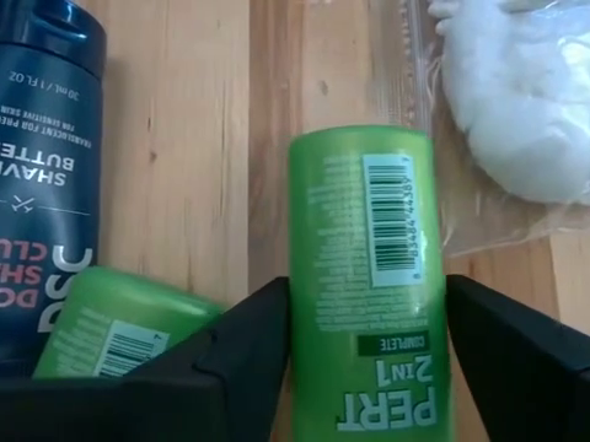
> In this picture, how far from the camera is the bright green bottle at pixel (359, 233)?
Maybe 87 millimetres.
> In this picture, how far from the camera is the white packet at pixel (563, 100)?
Maybe 90 millimetres.
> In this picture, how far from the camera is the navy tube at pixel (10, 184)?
Maybe 107 millimetres.
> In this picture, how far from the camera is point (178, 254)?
Maybe 122 millimetres.
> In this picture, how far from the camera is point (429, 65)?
Maybe 122 millimetres.
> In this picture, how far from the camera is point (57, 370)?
Maybe 95 millimetres.
